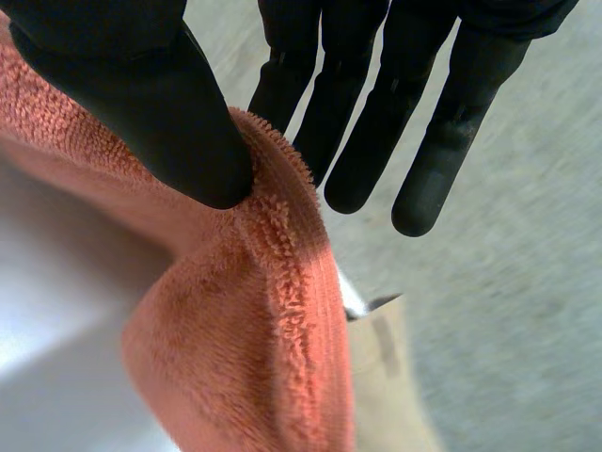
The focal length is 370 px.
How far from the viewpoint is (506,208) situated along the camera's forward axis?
0.599 meters

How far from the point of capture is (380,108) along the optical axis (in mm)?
129

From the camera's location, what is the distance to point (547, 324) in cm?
62.1

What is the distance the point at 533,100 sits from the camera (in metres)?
0.550

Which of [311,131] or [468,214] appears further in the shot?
[468,214]

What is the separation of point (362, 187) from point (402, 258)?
22.55 inches

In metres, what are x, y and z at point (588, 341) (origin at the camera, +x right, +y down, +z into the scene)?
(0.480, 0.196, 0.607)

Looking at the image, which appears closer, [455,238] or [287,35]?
[287,35]

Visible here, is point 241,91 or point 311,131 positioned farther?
point 241,91

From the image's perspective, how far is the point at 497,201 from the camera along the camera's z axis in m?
0.601

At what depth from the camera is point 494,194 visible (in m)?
0.600

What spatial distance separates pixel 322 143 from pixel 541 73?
565mm

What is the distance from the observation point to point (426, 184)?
0.387 ft

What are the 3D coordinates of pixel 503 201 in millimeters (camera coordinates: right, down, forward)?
(334, -34, 598)

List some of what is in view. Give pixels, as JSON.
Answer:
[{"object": "beige garment", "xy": [395, 377]}, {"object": "orange towel", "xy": [254, 339]}]

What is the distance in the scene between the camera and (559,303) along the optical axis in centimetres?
60.7

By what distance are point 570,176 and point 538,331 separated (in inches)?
10.51

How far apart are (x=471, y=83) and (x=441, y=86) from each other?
1.777 feet
